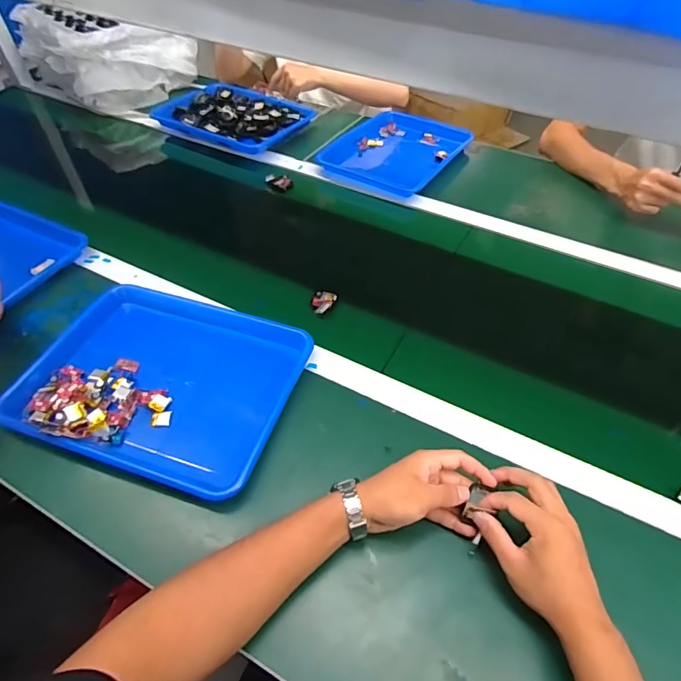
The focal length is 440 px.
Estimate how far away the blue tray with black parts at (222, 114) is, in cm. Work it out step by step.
Edge pixels: (149, 115), (316, 111)
Real size ≈ 40.4 cm
Apparent size = √((316 − 149)² + (115 − 111)²) = 167 px
Distance = focal length × real size ÷ apparent size = 440 × 40.4 ÷ 167 = 106.4 cm
